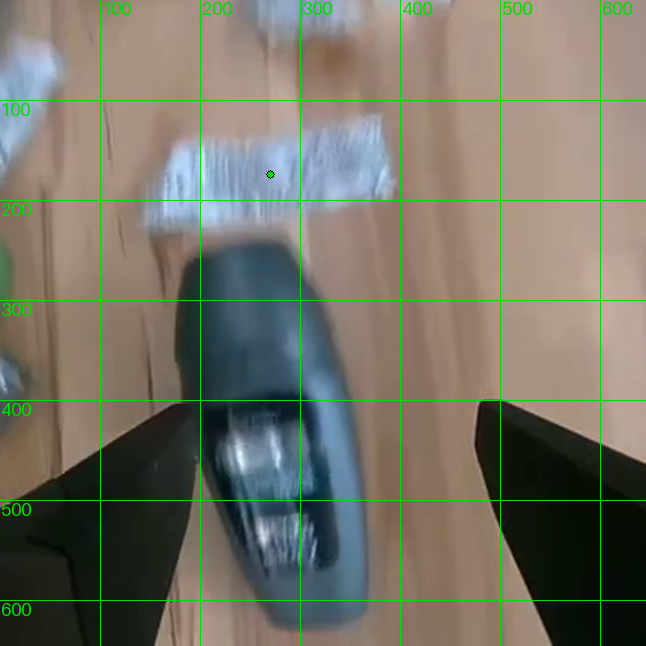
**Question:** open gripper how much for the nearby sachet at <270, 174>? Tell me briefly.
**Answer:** 30 millimetres or so.

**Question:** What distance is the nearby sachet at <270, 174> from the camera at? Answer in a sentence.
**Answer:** The depth is 202 millimetres.

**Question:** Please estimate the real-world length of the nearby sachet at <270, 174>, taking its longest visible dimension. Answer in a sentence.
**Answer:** My estimate is 85 millimetres.

